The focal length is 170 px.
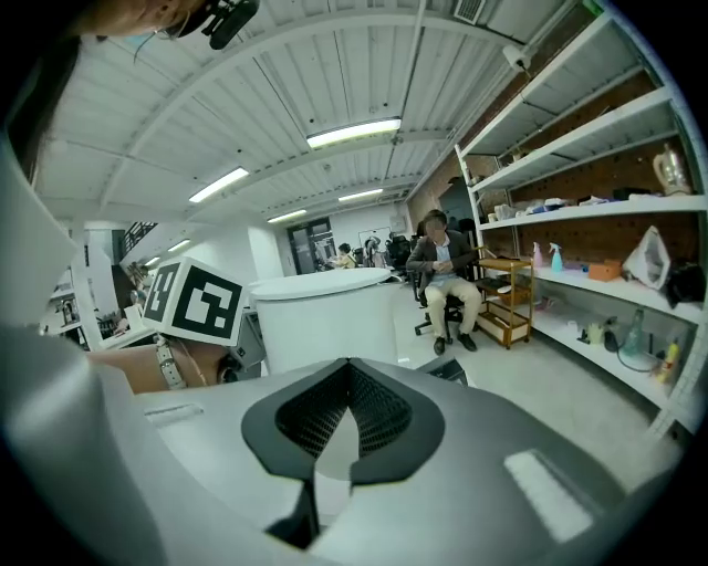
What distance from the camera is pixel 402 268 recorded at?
3.657 meters

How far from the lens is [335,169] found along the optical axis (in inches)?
125.44

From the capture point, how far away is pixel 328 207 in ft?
15.448

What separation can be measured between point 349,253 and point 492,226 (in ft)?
7.913

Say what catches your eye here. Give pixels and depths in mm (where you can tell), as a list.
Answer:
- person [443,265]: 1276 mm
- kettle [672,173]

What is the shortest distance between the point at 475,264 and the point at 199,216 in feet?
17.887

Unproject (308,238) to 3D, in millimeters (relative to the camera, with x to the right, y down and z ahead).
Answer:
(-1337, -1296, 5084)

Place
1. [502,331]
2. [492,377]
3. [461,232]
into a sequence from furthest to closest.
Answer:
[461,232] > [502,331] > [492,377]

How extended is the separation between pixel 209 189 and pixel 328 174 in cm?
235.8

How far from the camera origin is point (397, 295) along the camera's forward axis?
311.5 cm

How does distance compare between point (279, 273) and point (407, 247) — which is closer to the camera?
point (407, 247)

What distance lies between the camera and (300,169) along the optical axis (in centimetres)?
286.9

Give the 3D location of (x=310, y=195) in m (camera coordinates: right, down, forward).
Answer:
(-1.106, -2.310, 4.239)

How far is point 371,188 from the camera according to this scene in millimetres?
4177

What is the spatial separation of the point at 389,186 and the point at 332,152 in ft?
7.479

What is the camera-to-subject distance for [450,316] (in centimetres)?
157.3

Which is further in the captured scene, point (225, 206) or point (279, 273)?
point (279, 273)

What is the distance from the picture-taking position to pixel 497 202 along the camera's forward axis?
1.648 meters
